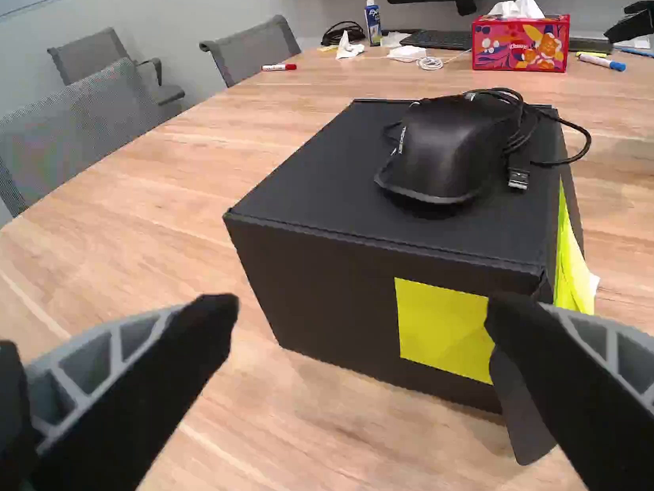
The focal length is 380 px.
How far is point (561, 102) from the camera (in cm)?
73.3
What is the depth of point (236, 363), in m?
0.341
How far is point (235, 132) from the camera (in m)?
0.836
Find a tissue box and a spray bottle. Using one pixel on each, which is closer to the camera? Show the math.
Tissue box: at (519, 47), depth: about 89.2 cm
Spray bottle: at (372, 20), depth: about 132.9 cm
Compare the depths: 89.2 < 132.9
Closer to the camera: tissue box
